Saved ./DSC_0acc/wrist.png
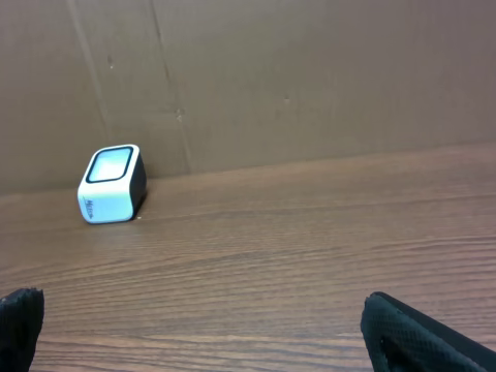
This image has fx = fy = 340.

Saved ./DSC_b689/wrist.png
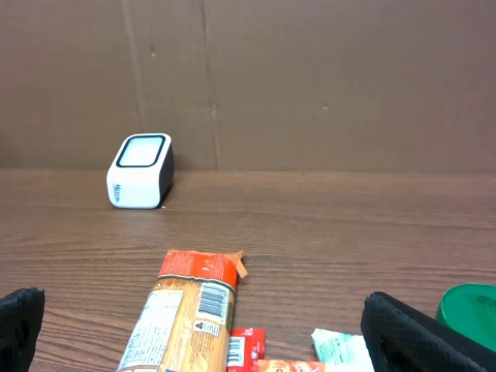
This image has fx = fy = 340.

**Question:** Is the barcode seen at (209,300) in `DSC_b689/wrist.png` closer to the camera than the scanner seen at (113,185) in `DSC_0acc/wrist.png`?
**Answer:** Yes.

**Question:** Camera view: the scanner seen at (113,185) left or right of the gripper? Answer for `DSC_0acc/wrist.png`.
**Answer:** Left.

